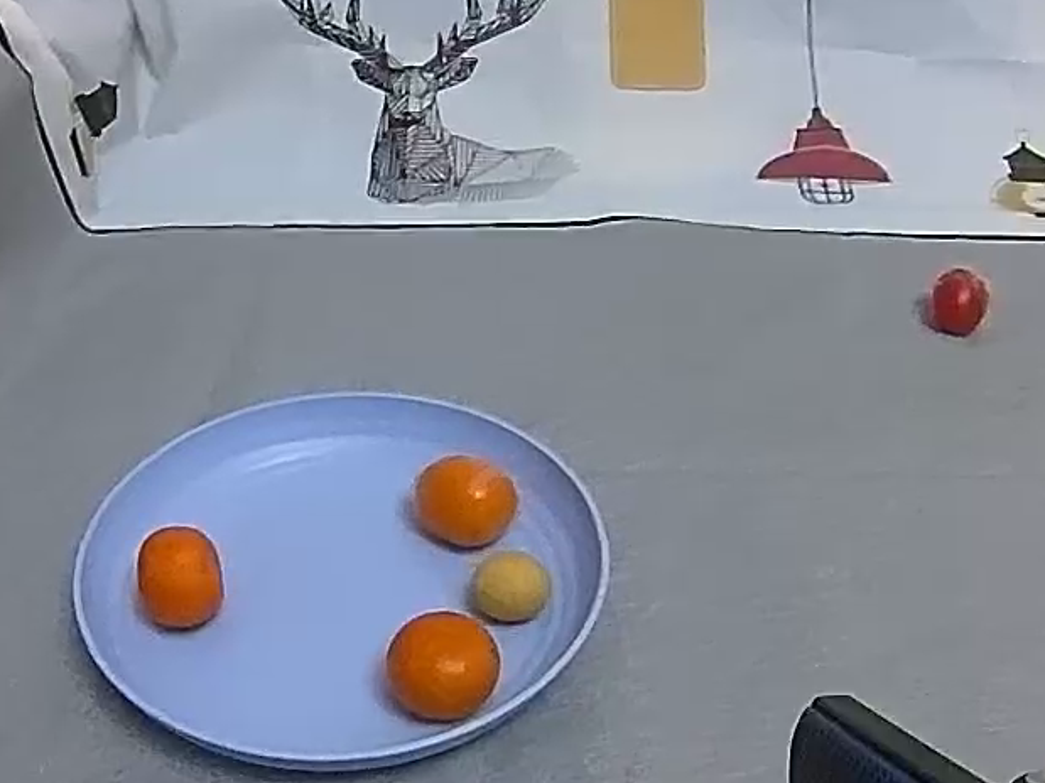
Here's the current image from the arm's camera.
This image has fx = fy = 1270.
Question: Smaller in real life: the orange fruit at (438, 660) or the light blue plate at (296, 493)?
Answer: the orange fruit

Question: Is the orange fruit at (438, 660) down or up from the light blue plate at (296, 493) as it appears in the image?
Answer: down

